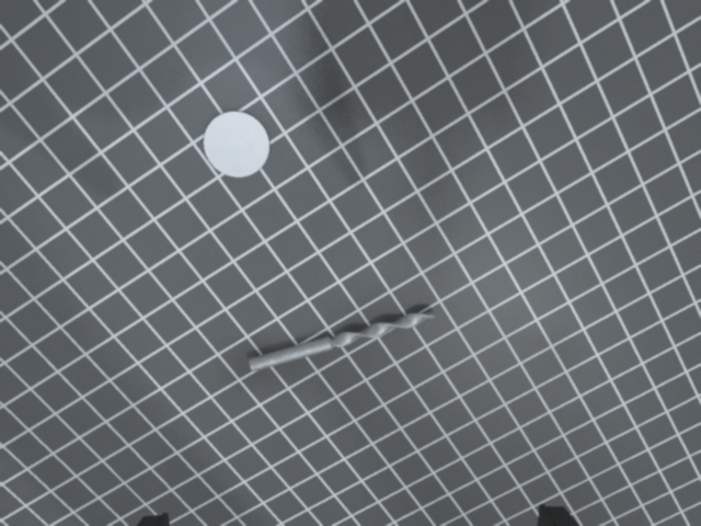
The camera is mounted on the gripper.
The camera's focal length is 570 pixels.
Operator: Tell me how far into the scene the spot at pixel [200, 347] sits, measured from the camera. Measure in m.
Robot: about 0.22 m
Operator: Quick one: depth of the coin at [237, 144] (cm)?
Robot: about 20 cm
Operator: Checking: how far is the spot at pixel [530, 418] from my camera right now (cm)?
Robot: about 24 cm
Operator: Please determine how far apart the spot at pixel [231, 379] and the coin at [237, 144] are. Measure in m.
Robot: about 0.10 m
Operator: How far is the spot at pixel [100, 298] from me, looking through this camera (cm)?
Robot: about 22 cm
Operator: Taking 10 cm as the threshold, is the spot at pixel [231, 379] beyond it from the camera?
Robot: yes
